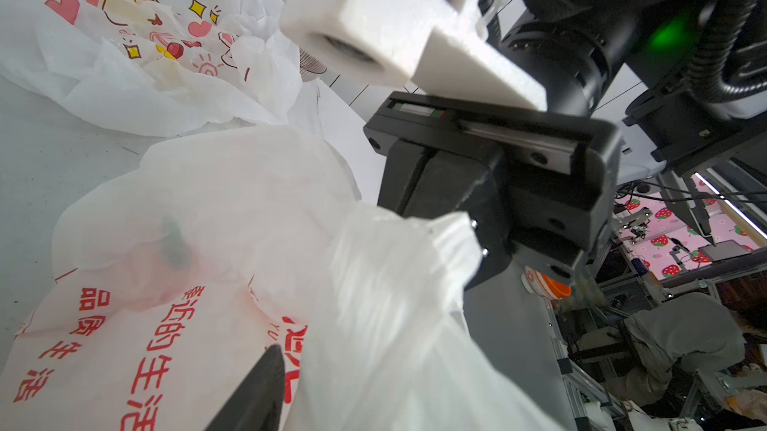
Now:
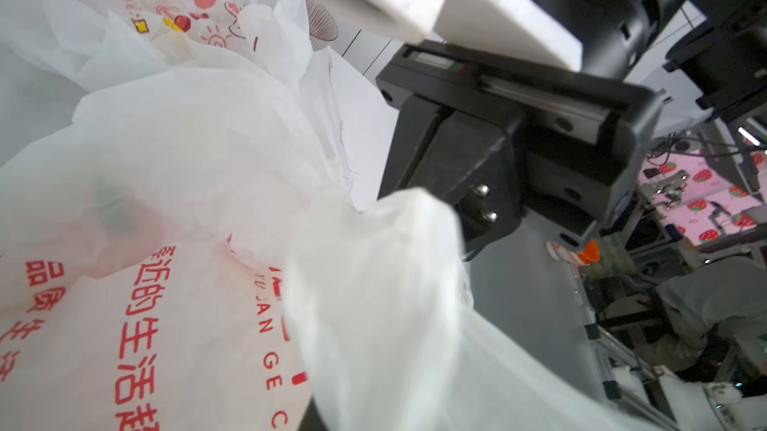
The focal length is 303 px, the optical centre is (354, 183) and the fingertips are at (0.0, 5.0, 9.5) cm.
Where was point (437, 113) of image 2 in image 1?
[422, 153]
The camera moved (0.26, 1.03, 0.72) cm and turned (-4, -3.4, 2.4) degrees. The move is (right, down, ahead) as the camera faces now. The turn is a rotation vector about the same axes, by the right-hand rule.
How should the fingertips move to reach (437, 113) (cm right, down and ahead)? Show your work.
In image 1: (422, 153)
Lens distortion: small, but non-square pixels can throw off triangulation
Depth ≈ 12.0 cm
Right of the camera ≈ 3.3 cm
Down from the camera ≈ -2.6 cm
From the fingertips = (right, down, depth) - fingertips = (3.3, -2.6, 12.0) - (0.0, 5.0, 9.5) = (3.3, -7.6, 2.5) cm
Between the fingers? no
